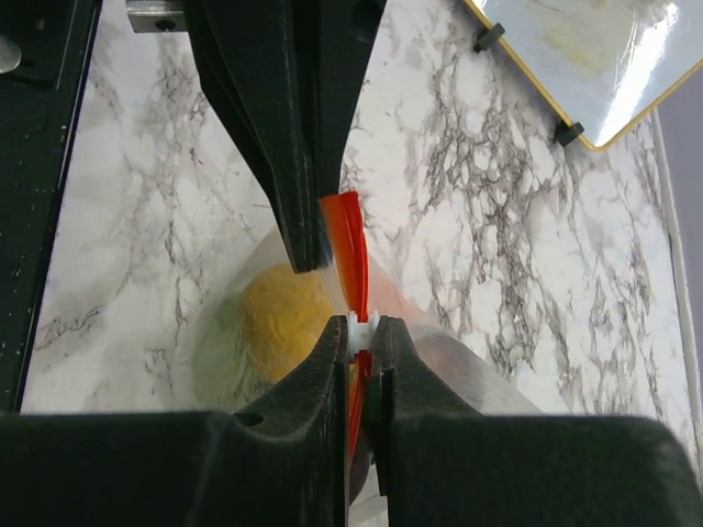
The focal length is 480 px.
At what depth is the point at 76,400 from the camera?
30.3 centimetres

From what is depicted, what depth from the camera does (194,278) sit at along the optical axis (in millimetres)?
348

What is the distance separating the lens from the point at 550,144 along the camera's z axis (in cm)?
55.9

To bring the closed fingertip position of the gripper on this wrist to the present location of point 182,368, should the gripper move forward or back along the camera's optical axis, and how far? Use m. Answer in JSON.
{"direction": "forward", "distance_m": 0.183}

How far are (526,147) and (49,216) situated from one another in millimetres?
464

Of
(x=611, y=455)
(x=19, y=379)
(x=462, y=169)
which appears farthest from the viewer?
(x=462, y=169)

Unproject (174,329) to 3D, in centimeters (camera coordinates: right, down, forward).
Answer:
(-12.0, 4.5, 33.5)

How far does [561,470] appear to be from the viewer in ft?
0.099

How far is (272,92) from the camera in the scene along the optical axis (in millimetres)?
121

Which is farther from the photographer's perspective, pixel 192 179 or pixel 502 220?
pixel 502 220

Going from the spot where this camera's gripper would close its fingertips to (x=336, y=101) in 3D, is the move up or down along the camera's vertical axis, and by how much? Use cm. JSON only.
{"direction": "up", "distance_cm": 6.2}

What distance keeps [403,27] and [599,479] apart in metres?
0.531

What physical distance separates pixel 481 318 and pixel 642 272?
288mm

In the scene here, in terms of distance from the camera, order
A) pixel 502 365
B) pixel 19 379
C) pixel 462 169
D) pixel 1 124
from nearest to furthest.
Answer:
1. pixel 19 379
2. pixel 1 124
3. pixel 502 365
4. pixel 462 169

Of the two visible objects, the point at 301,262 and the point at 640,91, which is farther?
the point at 640,91

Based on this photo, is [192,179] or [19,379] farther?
[192,179]

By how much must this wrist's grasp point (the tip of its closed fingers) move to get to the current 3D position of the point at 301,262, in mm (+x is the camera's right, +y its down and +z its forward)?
(-21, -20, 3)

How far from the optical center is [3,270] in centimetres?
30.2

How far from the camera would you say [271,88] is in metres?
0.120

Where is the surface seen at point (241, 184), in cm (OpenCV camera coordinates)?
(-8.5, -6.1, 37.8)

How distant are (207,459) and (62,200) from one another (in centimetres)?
34.5

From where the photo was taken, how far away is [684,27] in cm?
49.3

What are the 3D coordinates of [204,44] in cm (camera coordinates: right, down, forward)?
(-4.3, -6.5, 14.5)

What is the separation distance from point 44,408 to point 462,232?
1.180ft

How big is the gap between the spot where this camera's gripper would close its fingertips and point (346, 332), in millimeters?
25

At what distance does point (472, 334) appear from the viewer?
446mm

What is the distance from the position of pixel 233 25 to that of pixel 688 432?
69.8 centimetres
